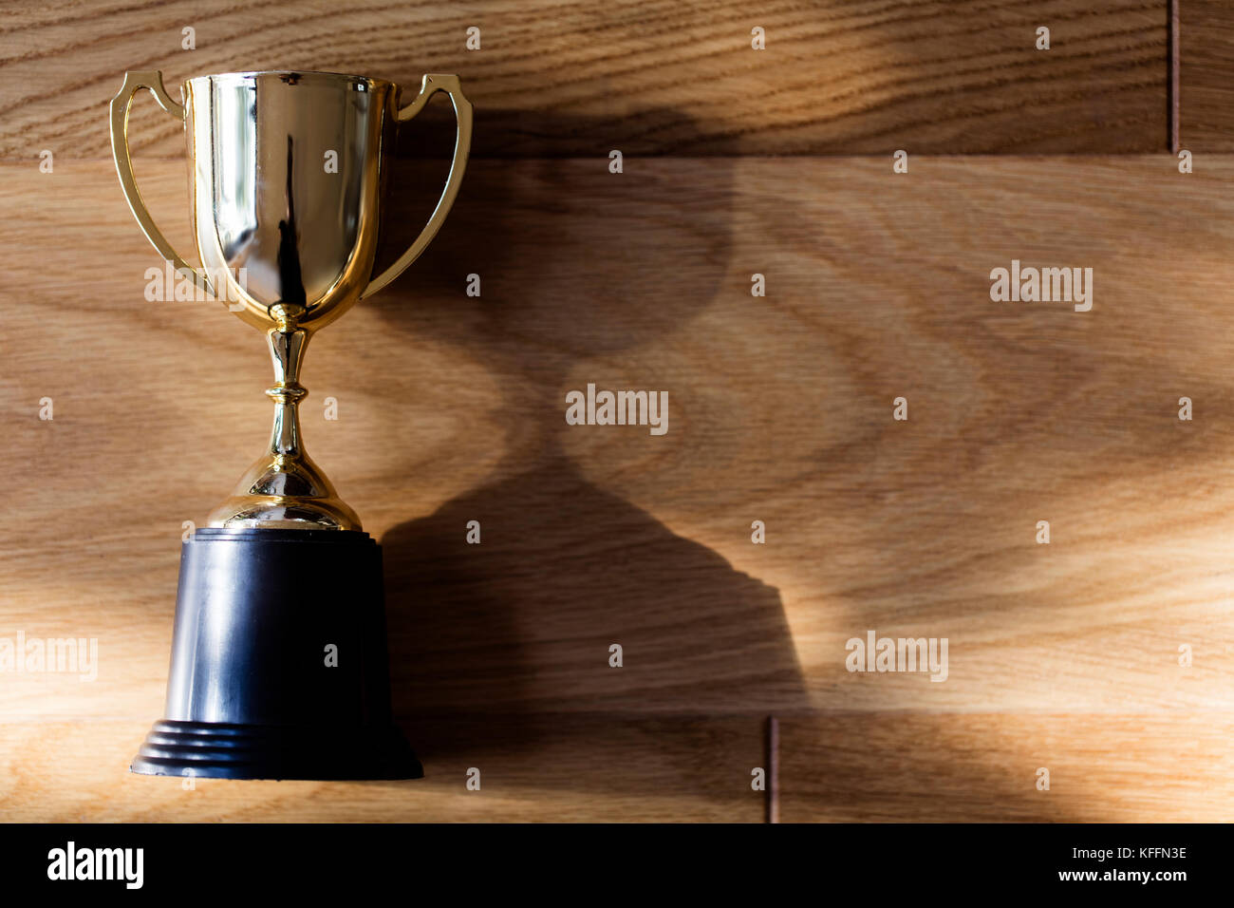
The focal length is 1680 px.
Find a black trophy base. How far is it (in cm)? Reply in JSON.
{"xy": [278, 661], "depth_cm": 51.3}
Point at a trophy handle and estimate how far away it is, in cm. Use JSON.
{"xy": [451, 181], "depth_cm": 54.5}
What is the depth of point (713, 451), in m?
0.57
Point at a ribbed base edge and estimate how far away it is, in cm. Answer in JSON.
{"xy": [274, 751], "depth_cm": 50.7}
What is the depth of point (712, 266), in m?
0.58
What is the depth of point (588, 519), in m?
0.57
